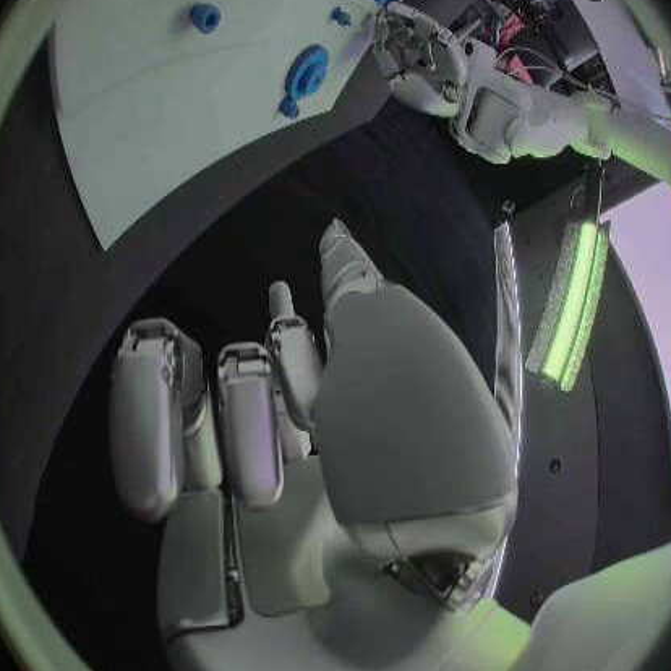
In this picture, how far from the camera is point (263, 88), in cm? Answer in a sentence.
Relative to the camera, point (263, 88) sits at a depth of 16.3 cm.
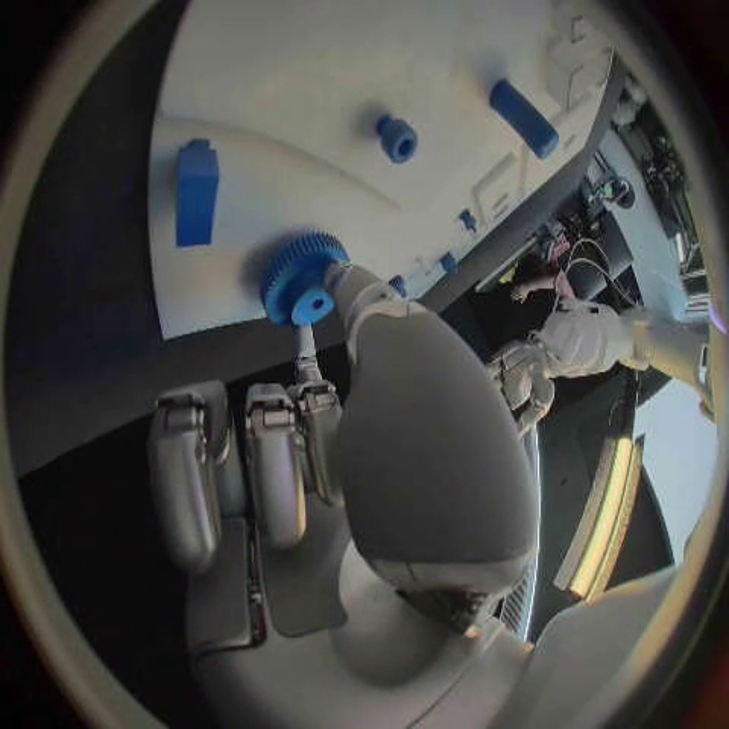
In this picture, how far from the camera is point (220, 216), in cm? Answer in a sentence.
Relative to the camera, point (220, 216) sits at a depth of 7.1 cm.
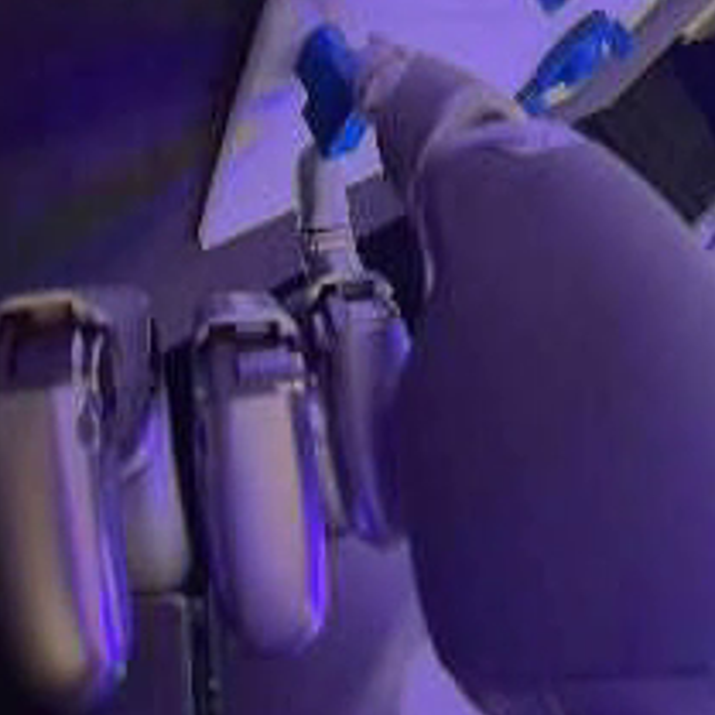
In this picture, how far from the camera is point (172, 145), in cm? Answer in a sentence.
Relative to the camera, point (172, 145) sits at a depth of 12.9 cm.
